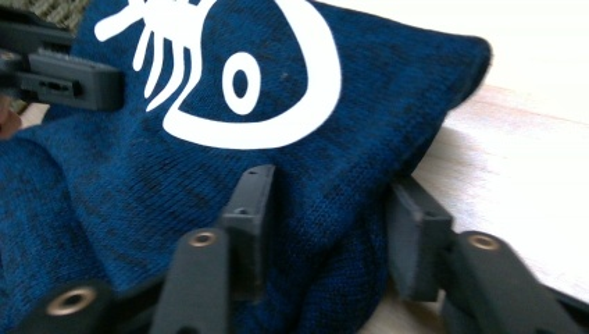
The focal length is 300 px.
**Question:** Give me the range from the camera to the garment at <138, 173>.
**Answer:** The camera is 4.1 inches from the garment at <138, 173>.

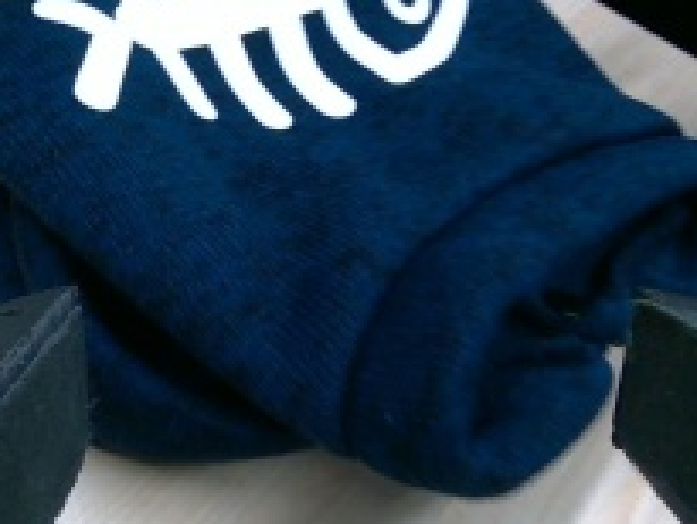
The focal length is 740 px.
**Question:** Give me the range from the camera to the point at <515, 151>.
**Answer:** The camera is 7.6 inches from the point at <515, 151>.

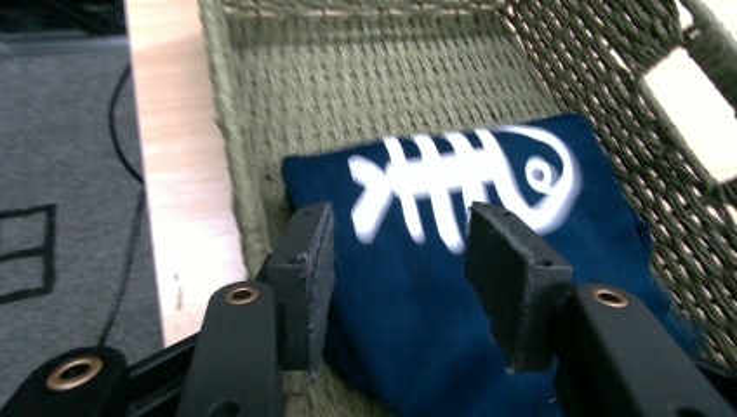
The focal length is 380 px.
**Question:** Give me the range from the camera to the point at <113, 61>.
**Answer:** The camera is 41.8 inches from the point at <113, 61>.

